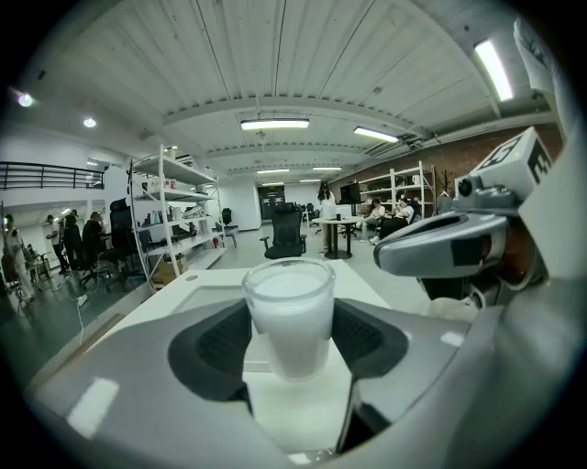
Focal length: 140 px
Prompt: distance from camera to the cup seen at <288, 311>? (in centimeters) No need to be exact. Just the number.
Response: 6

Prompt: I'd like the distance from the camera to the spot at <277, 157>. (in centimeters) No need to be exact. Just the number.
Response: 402

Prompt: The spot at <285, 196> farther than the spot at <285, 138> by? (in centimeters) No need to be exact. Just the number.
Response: 196

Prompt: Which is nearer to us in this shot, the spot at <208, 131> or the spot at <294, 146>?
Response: spot at <208, 131>

